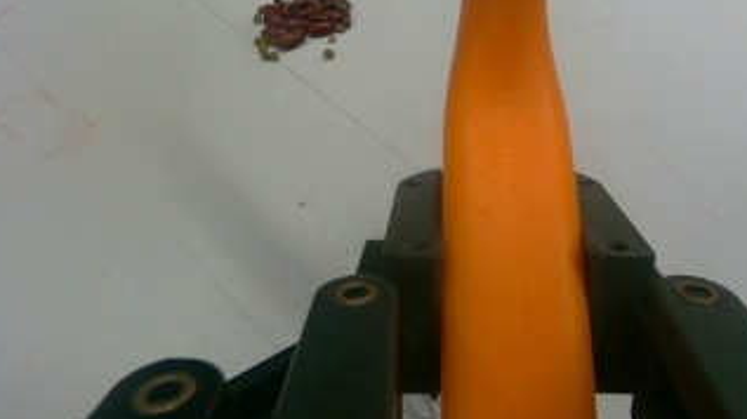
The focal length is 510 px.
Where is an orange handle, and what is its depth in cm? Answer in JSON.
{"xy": [517, 344], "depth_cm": 7.4}
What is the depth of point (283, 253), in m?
0.202
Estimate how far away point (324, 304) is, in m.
0.069
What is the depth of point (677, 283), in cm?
7.4
